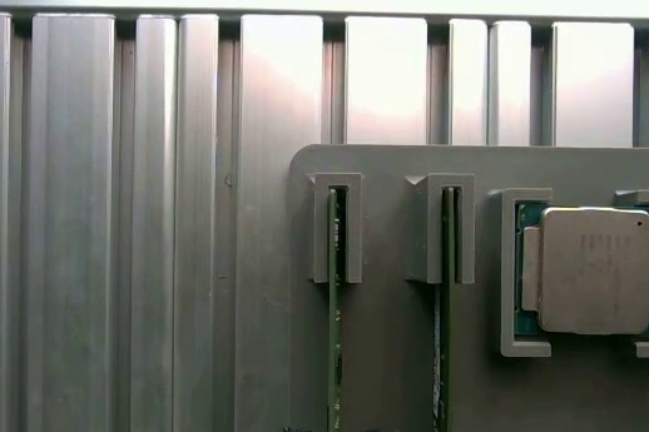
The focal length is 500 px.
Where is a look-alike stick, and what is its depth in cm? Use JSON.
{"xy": [442, 329], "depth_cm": 16.8}
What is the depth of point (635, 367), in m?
0.180
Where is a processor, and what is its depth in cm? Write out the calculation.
Pixel: (594, 269)
Endpoints: (590, 334), (593, 207)
Span in the image = √((593 - 590)² + (334 - 207)²) = 127 px
Physical span ≈ 4.3 cm
Distance = focal length × physical span / span in the image = 500 × 4.3 / 127 = 16.9 cm
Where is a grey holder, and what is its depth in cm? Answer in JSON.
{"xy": [563, 430], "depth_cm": 18.0}
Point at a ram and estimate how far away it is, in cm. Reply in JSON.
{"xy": [335, 317], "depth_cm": 16.1}
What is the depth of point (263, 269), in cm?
18.4
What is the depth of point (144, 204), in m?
0.186
